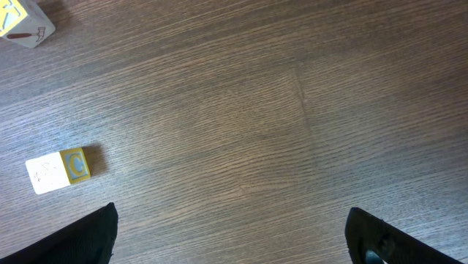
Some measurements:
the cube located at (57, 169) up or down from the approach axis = down
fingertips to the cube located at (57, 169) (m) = 0.174
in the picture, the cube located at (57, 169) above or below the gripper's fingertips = above
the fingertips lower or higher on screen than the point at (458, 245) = higher
